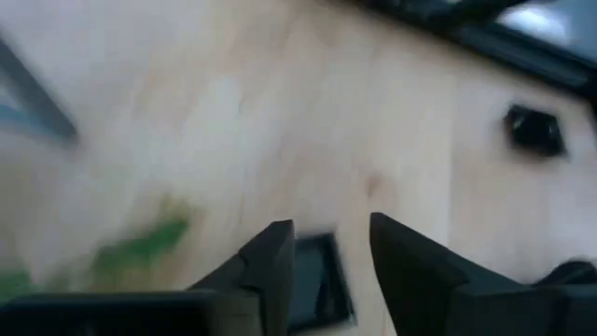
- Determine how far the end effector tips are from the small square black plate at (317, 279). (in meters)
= 0.113
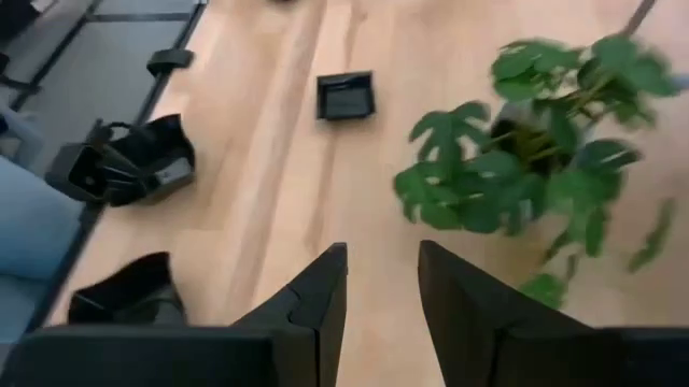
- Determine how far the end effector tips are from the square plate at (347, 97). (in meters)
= 0.297
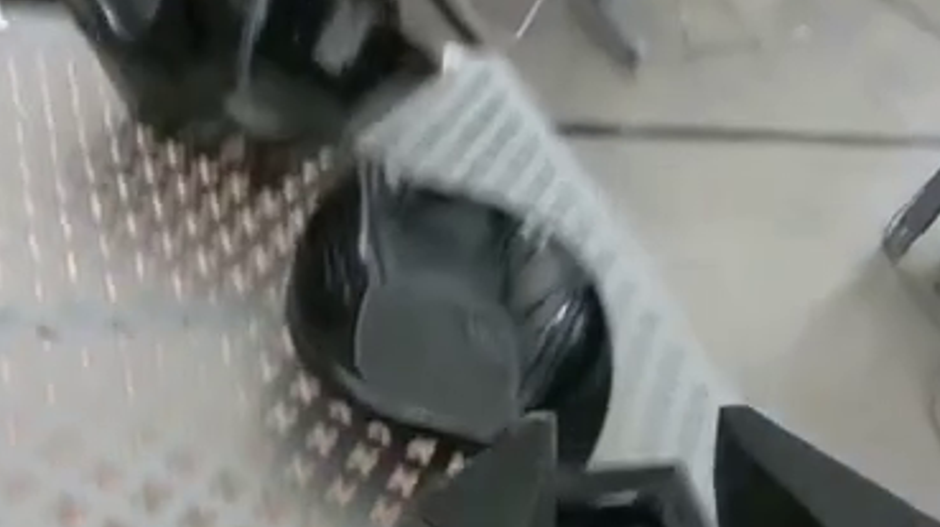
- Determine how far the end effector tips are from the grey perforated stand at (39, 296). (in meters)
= 0.167
